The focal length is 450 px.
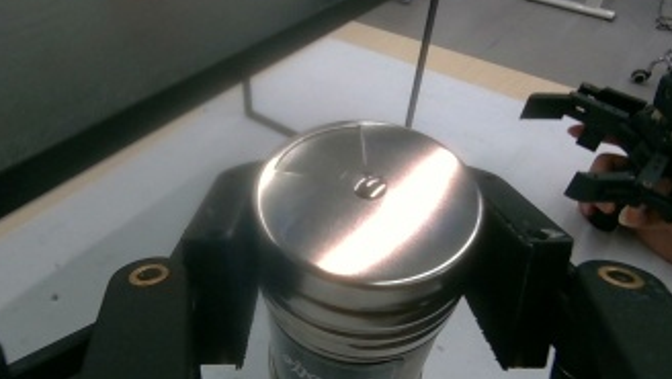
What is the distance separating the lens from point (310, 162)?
7.3 centimetres

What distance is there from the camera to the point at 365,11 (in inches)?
9.78

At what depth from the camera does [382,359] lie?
2.85 inches

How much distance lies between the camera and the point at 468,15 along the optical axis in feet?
8.24

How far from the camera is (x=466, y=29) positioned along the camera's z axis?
92.87 inches

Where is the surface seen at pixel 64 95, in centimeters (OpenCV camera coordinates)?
(-9.3, -3.2, 14.7)

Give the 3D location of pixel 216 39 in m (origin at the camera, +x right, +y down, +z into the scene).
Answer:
(-0.051, -0.063, 0.185)

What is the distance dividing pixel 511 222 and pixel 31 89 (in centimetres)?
15.9

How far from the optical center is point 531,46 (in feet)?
7.43

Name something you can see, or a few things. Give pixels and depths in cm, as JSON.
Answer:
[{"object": "can", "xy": [359, 244], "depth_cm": 6.3}]

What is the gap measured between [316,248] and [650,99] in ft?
7.79

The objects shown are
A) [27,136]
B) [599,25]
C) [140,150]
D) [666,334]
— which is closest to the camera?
[666,334]

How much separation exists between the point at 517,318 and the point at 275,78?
0.55 m

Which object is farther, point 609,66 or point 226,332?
point 609,66

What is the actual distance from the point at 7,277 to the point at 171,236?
0.422ft

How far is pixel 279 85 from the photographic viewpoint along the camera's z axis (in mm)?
574

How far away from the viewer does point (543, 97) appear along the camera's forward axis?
385 mm

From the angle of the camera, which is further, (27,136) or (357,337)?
(27,136)
